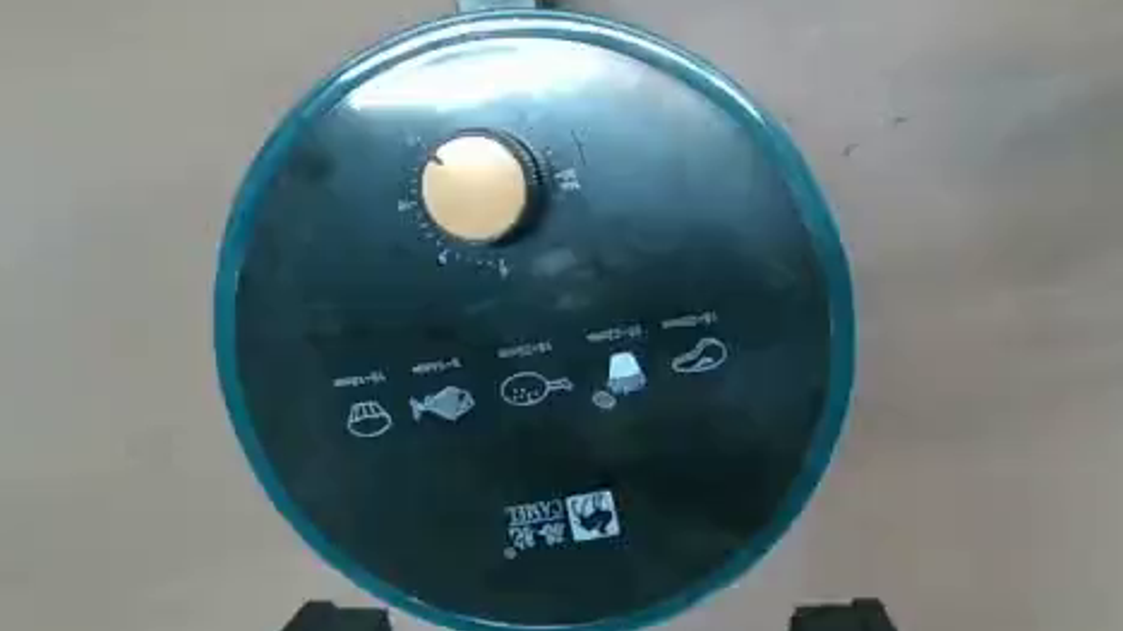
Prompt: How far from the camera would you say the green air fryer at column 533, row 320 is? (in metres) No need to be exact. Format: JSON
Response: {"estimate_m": 0.30}

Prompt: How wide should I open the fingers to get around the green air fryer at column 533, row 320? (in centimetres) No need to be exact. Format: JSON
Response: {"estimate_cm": 21}

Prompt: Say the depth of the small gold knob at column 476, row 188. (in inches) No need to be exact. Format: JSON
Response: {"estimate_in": 11}

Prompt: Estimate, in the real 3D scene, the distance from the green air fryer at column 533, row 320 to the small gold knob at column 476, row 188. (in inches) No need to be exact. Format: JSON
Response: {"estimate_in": 2}

